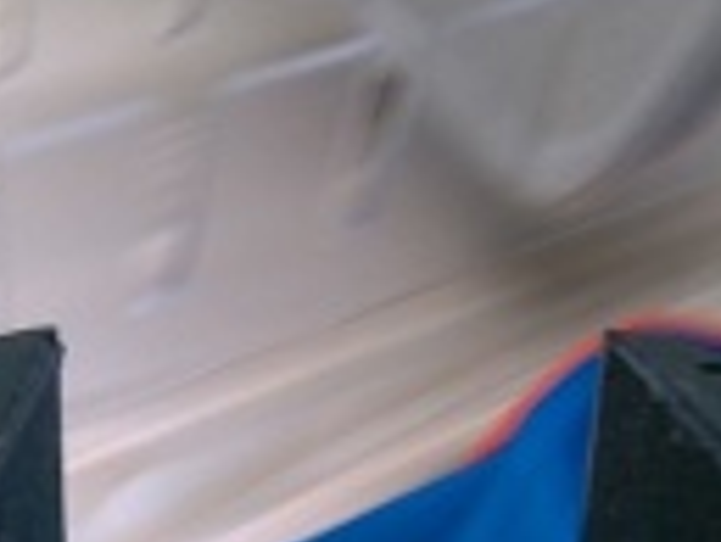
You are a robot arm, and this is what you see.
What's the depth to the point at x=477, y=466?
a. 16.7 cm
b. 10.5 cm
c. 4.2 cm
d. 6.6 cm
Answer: a. 16.7 cm
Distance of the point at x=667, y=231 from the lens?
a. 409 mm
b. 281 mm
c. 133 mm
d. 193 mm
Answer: b. 281 mm
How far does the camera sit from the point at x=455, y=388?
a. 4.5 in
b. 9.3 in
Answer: b. 9.3 in
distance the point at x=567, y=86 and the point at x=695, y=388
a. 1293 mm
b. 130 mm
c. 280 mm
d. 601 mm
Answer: b. 130 mm
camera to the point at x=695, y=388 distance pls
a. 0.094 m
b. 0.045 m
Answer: a. 0.094 m
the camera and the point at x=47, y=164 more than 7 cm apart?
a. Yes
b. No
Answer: a. Yes
